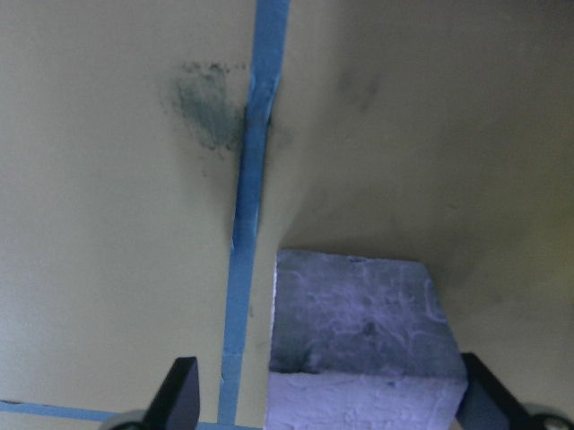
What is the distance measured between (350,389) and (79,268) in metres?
0.125

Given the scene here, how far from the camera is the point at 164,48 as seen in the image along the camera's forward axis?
0.133 m

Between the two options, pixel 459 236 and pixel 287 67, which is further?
pixel 459 236

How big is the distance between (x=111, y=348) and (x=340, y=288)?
12.3 cm

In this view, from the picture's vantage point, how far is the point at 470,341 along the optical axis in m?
0.197

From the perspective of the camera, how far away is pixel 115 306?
189 millimetres

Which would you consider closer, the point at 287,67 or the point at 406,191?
the point at 287,67

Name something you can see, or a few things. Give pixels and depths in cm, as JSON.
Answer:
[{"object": "purple block", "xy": [363, 346], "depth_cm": 13.0}]

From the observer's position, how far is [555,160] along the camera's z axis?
0.151 meters

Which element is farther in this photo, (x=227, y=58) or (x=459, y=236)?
(x=459, y=236)

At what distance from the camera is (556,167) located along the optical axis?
0.152m

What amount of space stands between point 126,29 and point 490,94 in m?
0.121

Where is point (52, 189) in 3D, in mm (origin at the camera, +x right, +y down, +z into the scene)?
(-92, -9, 159)

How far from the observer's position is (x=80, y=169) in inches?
6.10

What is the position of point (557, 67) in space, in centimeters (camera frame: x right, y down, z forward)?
(8.6, -4.7, 13.4)

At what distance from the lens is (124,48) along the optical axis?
13.3 cm

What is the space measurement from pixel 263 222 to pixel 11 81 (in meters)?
0.100

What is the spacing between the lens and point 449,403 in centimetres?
12.8
